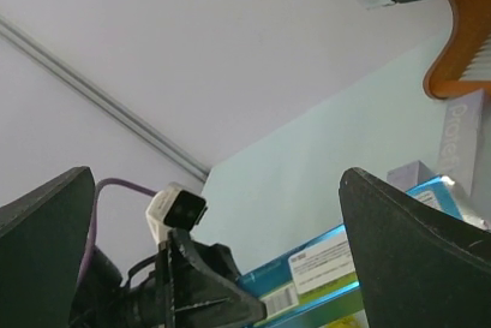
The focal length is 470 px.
the held carton at x=333, y=281 lateral displacement (mm): 82 to the right
the held carton at x=333, y=281 depth estimate (mm): 332
